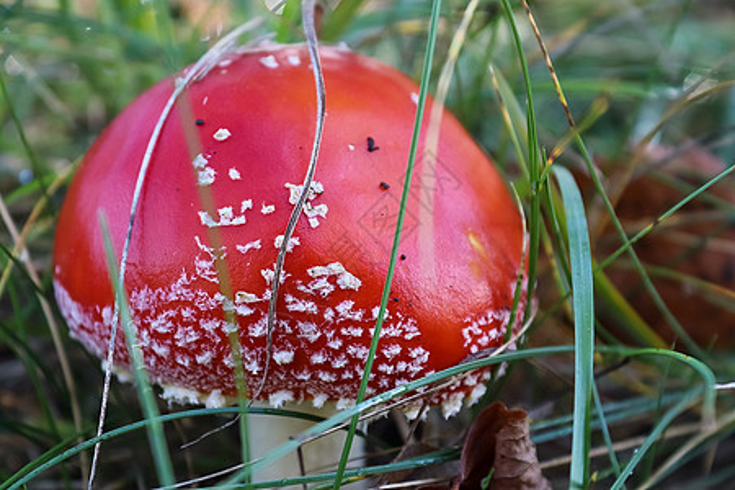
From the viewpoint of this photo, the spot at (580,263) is two hundred eight millimetres away.
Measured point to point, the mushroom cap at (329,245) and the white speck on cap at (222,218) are twenty-two millimetres apart.
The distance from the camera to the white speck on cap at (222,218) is two hundred nine millimetres.
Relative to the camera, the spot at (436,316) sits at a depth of two hundred thirteen millimetres.
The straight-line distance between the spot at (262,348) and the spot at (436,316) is thirty-six millimetres.
